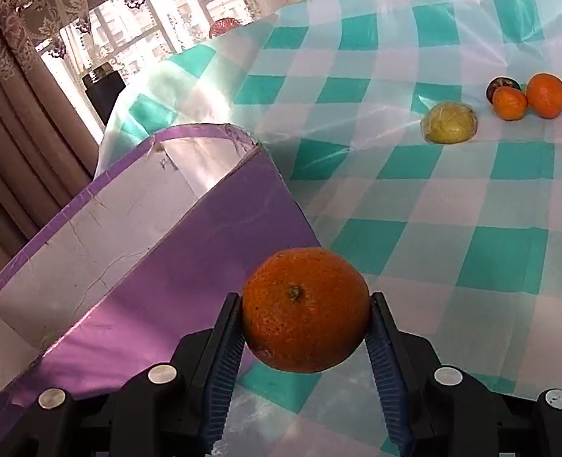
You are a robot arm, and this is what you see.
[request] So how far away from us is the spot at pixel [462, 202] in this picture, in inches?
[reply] 10.8
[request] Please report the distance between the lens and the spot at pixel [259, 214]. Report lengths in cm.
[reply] 22.1
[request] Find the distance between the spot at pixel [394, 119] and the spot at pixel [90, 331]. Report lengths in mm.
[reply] 363
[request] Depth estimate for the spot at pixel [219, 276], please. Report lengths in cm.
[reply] 21.2
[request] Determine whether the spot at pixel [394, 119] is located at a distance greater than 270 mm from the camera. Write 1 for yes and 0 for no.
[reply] 1
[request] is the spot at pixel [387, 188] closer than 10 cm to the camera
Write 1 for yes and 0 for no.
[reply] 0
